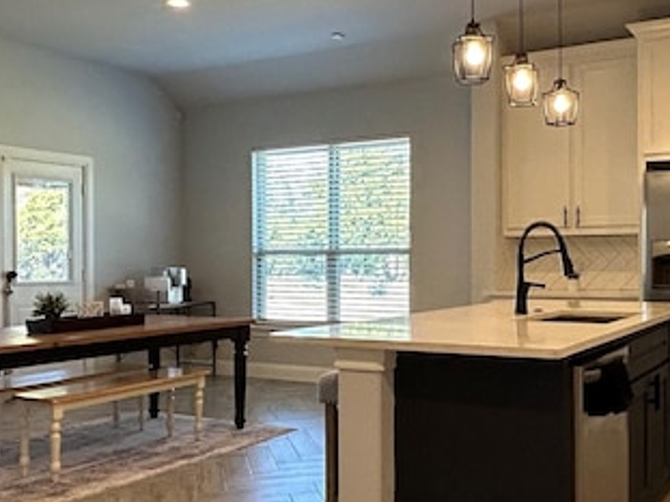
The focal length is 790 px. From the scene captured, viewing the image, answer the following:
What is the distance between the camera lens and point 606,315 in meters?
3.39

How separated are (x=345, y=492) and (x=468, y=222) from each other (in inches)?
171

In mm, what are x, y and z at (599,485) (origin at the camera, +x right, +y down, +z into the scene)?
(872, 773, 2503)

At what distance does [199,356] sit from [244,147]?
219 cm

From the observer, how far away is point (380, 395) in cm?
256

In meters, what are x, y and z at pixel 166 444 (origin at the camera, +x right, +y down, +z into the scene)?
(-1.01, 1.19, 4.92)

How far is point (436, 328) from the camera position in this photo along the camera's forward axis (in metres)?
2.80

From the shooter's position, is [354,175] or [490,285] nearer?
[490,285]

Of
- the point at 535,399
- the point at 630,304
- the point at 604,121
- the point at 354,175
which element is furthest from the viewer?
the point at 354,175

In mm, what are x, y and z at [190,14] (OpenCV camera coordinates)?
(-1066, -1776, 6108)

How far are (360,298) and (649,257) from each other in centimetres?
301

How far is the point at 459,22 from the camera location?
609cm

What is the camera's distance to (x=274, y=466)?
14.4 feet

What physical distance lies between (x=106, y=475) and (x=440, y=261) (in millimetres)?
3505

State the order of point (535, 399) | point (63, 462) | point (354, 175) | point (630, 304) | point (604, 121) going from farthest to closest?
point (354, 175), point (604, 121), point (63, 462), point (630, 304), point (535, 399)

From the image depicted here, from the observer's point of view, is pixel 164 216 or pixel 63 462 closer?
pixel 63 462

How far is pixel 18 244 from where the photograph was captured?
7.01 m

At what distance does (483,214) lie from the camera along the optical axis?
19.8ft

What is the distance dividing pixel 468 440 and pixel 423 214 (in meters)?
4.60

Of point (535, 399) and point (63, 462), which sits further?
point (63, 462)

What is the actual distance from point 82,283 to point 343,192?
8.27ft

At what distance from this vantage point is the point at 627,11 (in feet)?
18.2

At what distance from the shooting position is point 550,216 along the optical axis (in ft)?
19.2
